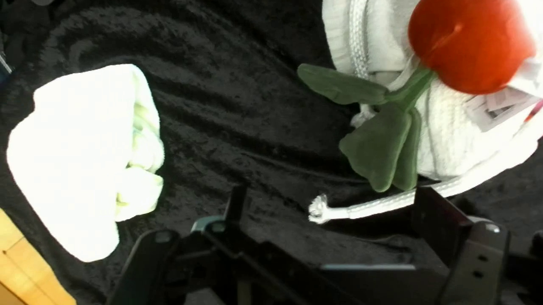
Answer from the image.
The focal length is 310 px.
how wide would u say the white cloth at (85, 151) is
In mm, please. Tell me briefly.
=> The white cloth at (85, 151) measures 153 mm across.
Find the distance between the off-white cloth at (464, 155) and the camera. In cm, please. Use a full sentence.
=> The off-white cloth at (464, 155) appears at a camera distance of 26.1 cm.
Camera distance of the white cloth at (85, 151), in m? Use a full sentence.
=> From the viewpoint of this photo, the white cloth at (85, 151) is 0.300 m away.
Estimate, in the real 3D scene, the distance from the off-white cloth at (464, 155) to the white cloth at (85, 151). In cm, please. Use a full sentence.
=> The off-white cloth at (464, 155) and the white cloth at (85, 151) sit about 34.3 cm from each other.
